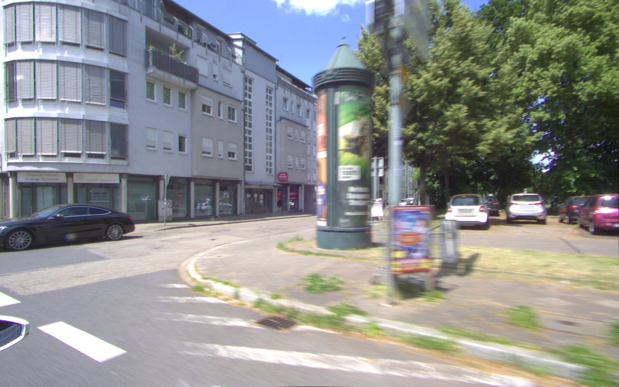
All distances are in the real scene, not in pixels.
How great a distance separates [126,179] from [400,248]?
58.8 feet

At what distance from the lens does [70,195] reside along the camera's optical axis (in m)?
17.1

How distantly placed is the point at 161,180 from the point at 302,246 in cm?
1433

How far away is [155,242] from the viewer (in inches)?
464

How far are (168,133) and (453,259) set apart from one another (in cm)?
1890

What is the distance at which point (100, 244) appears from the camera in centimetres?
1117

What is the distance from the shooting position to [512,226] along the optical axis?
51.3ft

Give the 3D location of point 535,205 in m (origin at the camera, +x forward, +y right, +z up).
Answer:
(16.30, 11.61, -0.31)

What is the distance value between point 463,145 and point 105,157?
63.6 ft

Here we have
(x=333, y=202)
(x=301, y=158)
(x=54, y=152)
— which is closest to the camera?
(x=333, y=202)

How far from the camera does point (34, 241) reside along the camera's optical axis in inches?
387

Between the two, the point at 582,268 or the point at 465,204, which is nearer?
the point at 582,268

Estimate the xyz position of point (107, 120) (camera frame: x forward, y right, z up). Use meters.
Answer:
(16.96, -10.83, 4.07)

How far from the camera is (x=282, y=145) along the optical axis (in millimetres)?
30663

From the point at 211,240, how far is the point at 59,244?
5064 mm

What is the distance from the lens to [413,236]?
424 centimetres

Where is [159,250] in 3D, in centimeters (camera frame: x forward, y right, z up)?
(981, -467, -152)

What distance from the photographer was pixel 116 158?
66.3 feet

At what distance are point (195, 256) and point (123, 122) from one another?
12.5 m

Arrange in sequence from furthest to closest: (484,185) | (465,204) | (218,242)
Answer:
(484,185)
(465,204)
(218,242)

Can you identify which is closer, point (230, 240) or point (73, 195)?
point (230, 240)

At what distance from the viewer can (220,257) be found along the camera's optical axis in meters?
8.25

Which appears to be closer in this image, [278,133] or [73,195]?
[73,195]
